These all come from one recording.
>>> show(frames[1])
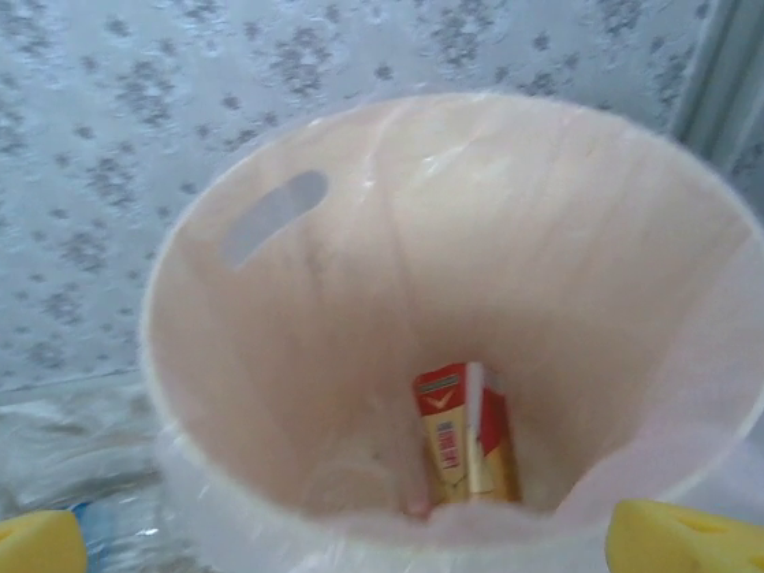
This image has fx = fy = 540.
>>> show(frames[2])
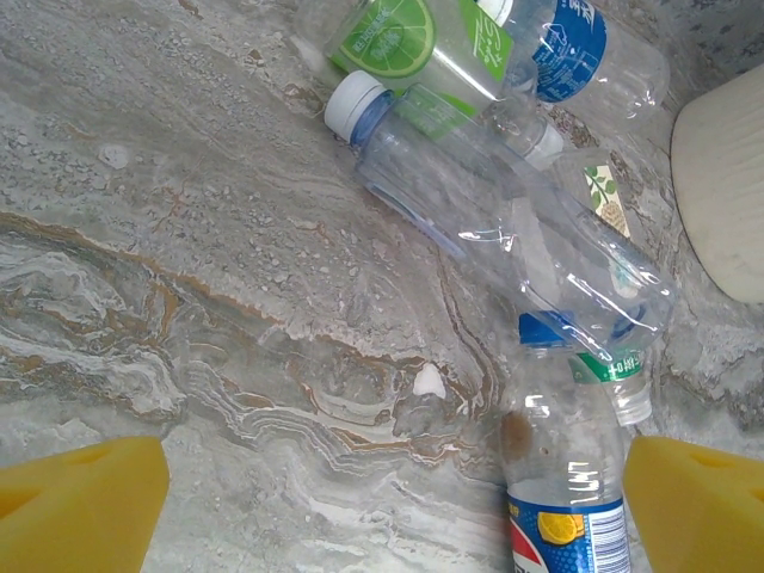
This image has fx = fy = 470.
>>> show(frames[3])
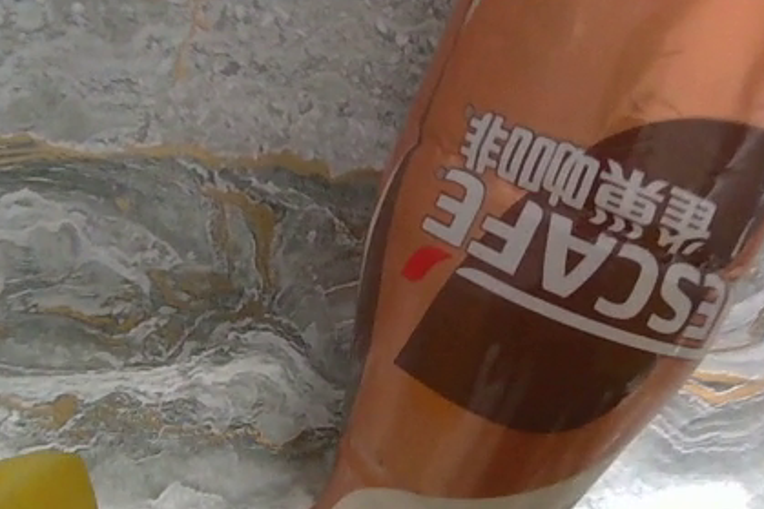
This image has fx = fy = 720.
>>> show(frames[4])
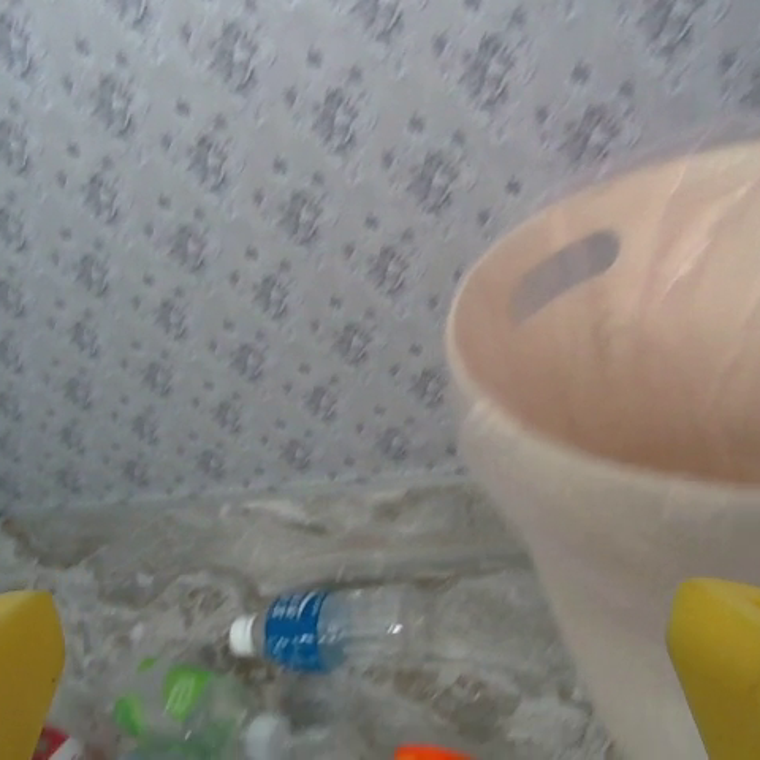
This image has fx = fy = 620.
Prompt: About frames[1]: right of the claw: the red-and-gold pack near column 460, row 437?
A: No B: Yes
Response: B

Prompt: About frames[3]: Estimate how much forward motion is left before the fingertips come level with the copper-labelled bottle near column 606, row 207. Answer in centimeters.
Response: 1.0 centimeters

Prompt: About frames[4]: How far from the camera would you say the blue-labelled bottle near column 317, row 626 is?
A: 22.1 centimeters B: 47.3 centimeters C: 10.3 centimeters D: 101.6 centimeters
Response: B

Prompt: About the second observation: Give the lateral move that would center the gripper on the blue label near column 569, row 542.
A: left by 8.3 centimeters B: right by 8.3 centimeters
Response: B

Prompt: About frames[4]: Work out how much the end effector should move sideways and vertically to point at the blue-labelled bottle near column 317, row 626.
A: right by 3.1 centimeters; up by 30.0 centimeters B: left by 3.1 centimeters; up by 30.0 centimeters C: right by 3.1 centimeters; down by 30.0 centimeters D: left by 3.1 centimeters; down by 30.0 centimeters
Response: D

